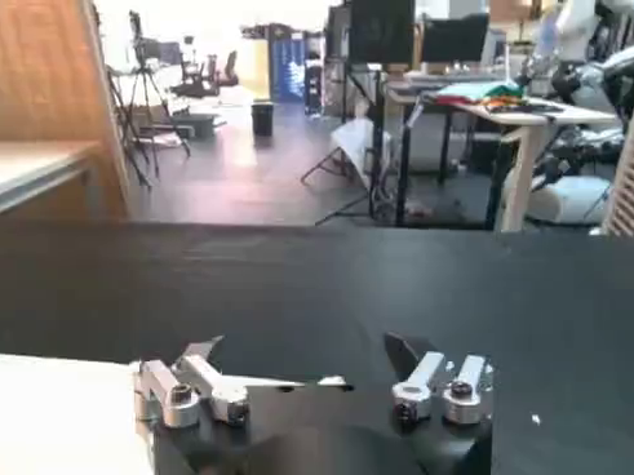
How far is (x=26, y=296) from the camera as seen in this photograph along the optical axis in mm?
443

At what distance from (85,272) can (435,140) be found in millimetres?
4137

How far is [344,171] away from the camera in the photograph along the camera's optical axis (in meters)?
3.675

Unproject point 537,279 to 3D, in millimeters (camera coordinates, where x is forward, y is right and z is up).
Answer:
(479, 243, -46)

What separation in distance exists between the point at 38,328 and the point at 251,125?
222.91 inches

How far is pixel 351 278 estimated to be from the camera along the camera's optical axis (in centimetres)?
47.7

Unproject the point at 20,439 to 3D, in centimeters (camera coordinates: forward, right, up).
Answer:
(25.1, -19.0, -12.9)

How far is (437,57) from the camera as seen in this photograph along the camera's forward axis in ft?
12.244

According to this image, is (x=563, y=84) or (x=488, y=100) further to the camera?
(x=563, y=84)

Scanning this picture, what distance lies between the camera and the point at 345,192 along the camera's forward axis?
10.631 ft

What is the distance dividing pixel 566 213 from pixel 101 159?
2.572 m

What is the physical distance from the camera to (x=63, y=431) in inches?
10.13

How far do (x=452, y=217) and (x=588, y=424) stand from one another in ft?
8.623

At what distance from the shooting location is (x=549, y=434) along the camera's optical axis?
0.967ft

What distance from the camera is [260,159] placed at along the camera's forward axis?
4.184 metres

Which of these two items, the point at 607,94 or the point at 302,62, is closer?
the point at 607,94
